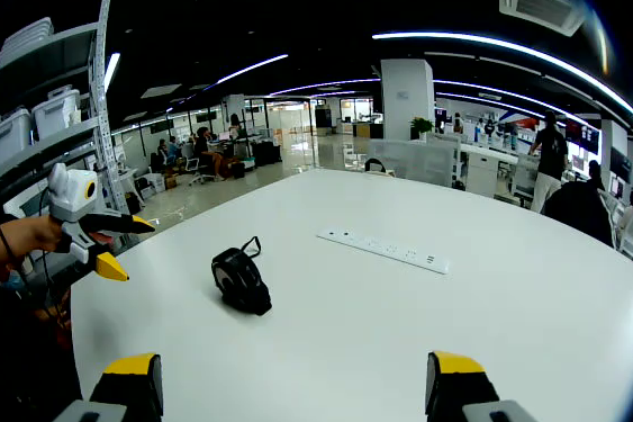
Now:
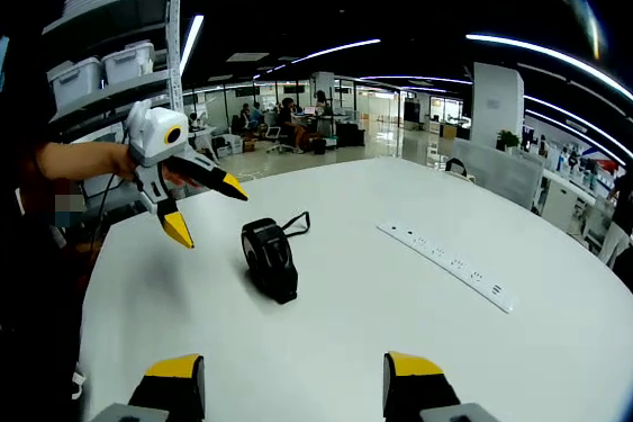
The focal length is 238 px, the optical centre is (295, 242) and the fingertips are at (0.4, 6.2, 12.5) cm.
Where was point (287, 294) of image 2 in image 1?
[264, 306]
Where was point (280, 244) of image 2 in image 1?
[250, 266]
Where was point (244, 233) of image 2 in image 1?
[215, 264]
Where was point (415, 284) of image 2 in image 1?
[362, 273]
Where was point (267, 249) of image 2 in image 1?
[241, 273]
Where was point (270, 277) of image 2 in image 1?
[246, 296]
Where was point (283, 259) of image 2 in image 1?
[255, 278]
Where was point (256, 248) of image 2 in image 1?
[231, 274]
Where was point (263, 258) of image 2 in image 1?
[239, 281]
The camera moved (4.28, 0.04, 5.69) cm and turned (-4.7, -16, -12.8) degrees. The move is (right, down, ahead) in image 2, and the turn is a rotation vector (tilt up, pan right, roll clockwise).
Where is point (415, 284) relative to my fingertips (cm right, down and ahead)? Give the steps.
Match in image 1: (362, 273)
Lens distortion: too large to triangulate
Depth ≈ 30.5 cm
Right of the camera ≈ 17.1 cm
Down from the camera ≈ 5.9 cm
From the fingertips = (right, down, depth) − fingertips = (17.1, 5.9, 30.5) − (0.4, 6.2, 12.5) = (16.7, -0.3, 18.0) cm
Between the fingers? no
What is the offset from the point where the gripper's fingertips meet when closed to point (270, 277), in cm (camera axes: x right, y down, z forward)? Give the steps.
Match in image 1: (246, 296)
Lens distortion: small
Without the rotation = (246, 296) rotated by (4.7, 16, 12.8) degrees = (305, 270)
Shift in x = 305 − 270 = 35 px
Pixels from centre = 305 − 295 = 10 px
Depth = (focal length × move right − pixels from centre × move ahead) / shift = (238 × 4.28 − 10 × 5.69) / 35 = (1018.64 − 56.9) / 35 = 961.74 / 35 = 27.5 cm
Right of the camera = (x − centre x) × depth / focal length = (270 − 295) × 27.5 / 238 = -2.9 cm
Down from the camera = (y − centre y) × depth / focal length = (277 − 242) × 27.5 / 238 = 4.0 cm
From the fingertips = (right, down, depth) − fingertips = (-2.9, 4.0, 27.5) − (0.4, 6.2, 12.5) = (-3.3, -2.2, 15.0) cm
Between the fingers? no
